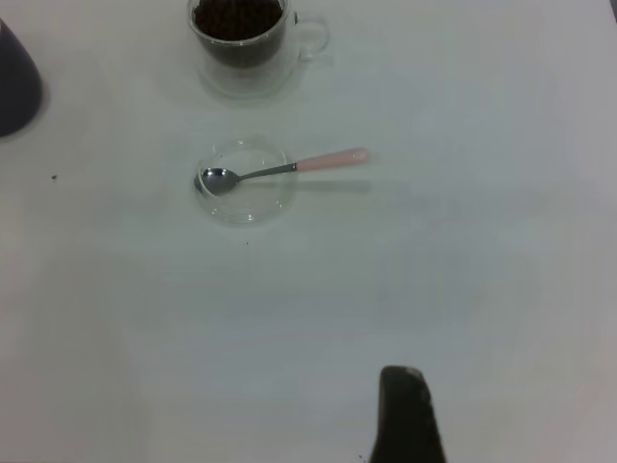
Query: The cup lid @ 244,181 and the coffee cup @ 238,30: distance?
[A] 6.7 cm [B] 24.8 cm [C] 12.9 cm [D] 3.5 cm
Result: C
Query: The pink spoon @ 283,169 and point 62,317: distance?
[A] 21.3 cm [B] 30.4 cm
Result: A
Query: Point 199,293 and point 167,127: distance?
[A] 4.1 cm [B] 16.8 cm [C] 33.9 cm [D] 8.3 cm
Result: B
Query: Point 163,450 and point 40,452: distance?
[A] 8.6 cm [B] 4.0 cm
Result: A
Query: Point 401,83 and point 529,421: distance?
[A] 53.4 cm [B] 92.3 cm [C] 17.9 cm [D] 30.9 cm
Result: D
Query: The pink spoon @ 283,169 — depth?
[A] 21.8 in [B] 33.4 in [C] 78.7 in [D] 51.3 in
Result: A
